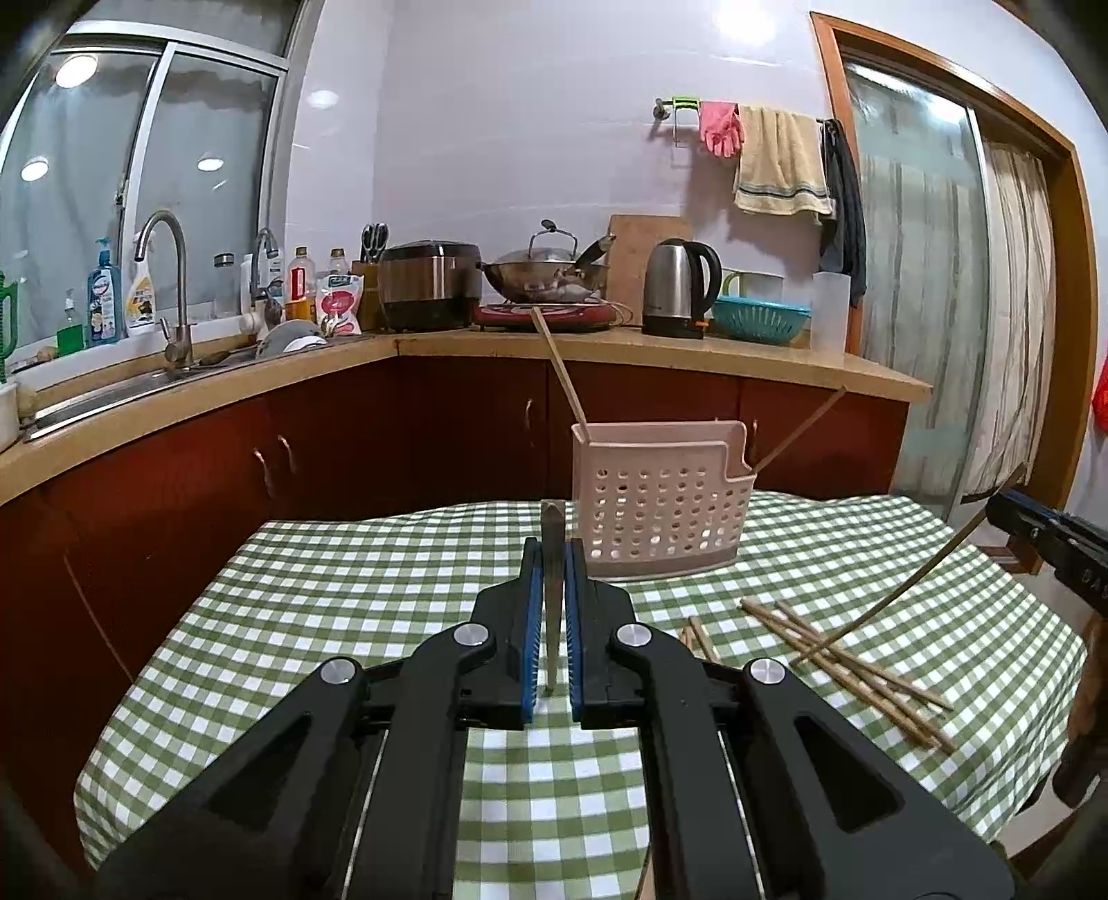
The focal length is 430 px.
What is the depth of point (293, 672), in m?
0.260
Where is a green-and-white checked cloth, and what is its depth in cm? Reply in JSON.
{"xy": [555, 798], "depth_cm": 18.9}
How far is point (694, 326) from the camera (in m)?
0.885
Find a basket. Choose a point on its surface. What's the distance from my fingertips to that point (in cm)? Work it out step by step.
Where the fingertips would meet: pixel (553, 558), depth ≈ 13.1 cm
Basket: pixel (663, 491), depth ≈ 37.5 cm
Ahead = object depth − fingertip depth = 37.5 − 13.1 = 24.4 cm
Right of the fingertips ≈ 9.8 cm
Down from the fingertips ≈ 0.5 cm
Total distance = √(ahead² + right² + down²) = √(24.4² + 9.8² + 0.5²) = 26.3 cm
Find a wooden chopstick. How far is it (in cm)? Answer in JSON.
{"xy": [798, 620], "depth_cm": 32.6}
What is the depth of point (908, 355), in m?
1.203
